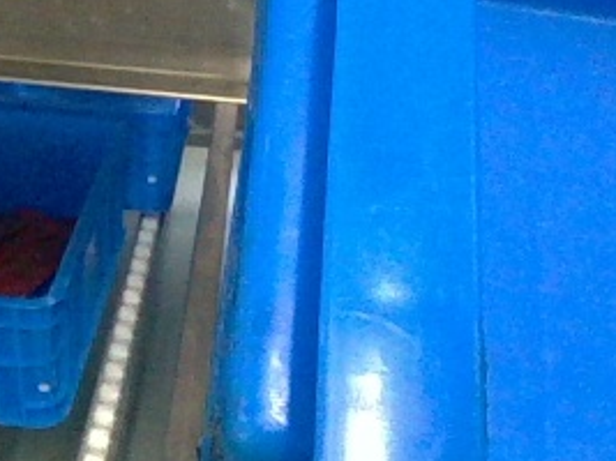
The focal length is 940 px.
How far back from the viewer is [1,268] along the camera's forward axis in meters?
1.131

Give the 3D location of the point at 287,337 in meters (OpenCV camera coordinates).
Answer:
(-0.002, 0.010, 0.086)

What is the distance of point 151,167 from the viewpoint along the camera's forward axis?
128.0 centimetres

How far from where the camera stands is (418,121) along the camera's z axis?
0.296 feet

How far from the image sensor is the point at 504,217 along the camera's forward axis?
0.267 metres

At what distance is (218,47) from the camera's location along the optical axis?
19.72 inches

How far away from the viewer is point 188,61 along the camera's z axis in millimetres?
505

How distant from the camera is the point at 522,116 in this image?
28.6 cm

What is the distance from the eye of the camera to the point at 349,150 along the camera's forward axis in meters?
0.089

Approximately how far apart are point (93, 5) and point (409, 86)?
42.7 cm

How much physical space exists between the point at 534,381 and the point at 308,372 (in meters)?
0.175

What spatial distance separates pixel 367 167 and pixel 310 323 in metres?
0.016

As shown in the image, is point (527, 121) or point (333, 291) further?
point (527, 121)

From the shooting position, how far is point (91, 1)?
48.7 centimetres

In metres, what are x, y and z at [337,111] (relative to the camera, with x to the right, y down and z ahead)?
(0.003, -0.011, 0.091)

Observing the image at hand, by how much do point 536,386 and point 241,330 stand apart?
174 millimetres

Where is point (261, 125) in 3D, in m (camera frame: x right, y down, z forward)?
(-0.005, -0.011, 0.096)

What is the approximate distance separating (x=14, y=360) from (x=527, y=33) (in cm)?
71.1

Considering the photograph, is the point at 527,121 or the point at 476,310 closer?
the point at 476,310

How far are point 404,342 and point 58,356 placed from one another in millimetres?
881

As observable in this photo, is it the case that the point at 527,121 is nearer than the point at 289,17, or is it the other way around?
the point at 289,17
